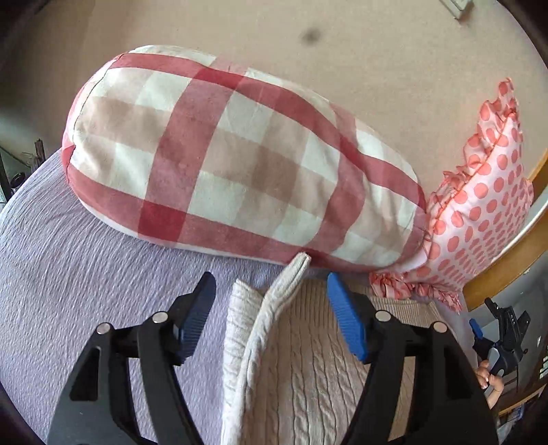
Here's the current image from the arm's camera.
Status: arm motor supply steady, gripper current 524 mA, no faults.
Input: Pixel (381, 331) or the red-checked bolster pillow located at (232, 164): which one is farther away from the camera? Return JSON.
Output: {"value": "red-checked bolster pillow located at (232, 164)"}
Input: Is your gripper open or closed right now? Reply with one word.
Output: Open
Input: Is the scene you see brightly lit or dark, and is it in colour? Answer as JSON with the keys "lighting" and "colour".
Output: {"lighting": "bright", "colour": true}
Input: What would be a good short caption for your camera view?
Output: Gripper over fabric and pillows
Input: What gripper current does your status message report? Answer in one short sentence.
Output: The gripper current is 524 mA.
